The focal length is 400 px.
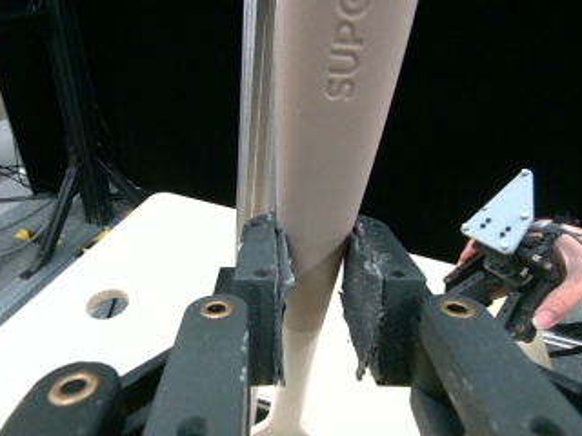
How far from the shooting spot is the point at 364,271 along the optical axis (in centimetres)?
8.6

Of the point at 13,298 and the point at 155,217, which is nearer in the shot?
the point at 155,217

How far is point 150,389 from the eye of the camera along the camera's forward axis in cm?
6.6

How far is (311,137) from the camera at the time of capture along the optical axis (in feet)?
0.254

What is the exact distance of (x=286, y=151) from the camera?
8.2 centimetres

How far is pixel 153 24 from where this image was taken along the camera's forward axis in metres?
1.071

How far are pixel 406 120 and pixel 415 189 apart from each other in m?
0.200

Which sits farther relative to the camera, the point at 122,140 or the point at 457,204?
the point at 122,140

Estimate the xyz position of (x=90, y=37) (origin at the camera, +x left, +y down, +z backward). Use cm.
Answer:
(59.7, -53.7, -114.7)

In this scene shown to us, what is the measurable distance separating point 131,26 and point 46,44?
0.839 feet

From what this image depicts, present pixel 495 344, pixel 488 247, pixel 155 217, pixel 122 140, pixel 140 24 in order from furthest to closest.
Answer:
pixel 122 140 → pixel 140 24 → pixel 155 217 → pixel 488 247 → pixel 495 344

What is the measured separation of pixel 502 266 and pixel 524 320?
0.051 meters

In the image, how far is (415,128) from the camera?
1.018 meters

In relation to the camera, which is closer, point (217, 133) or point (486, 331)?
point (486, 331)

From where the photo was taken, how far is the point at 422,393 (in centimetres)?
7.3

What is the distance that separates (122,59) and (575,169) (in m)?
1.253

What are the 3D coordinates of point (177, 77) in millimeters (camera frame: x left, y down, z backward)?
(331, -410, -1137)

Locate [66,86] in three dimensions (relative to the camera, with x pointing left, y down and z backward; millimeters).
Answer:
(680, -399, -1169)

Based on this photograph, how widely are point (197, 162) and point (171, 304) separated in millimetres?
867

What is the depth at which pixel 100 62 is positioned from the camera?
3.888 feet

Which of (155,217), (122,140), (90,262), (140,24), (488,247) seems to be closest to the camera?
(488,247)

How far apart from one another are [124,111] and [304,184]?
1.337 metres

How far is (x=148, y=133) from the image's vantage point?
127.9 cm
